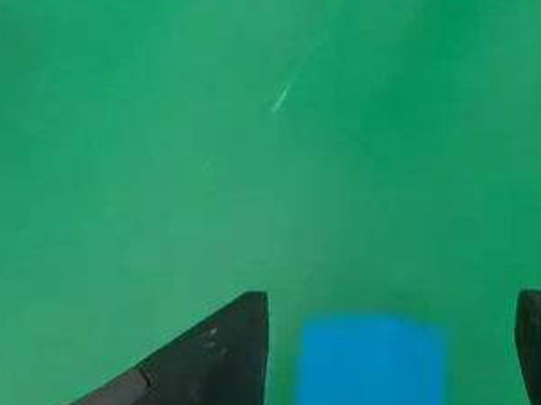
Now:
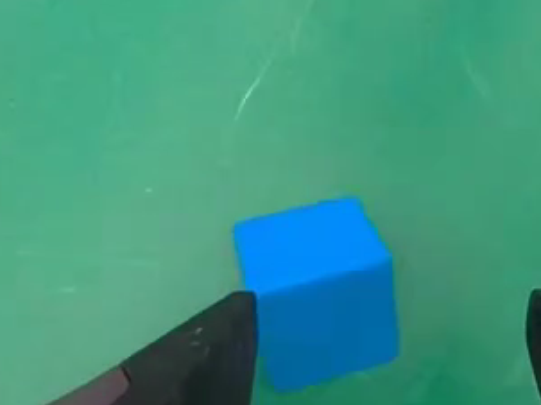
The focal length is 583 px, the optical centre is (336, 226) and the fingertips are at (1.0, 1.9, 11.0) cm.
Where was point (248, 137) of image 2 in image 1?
[278, 133]
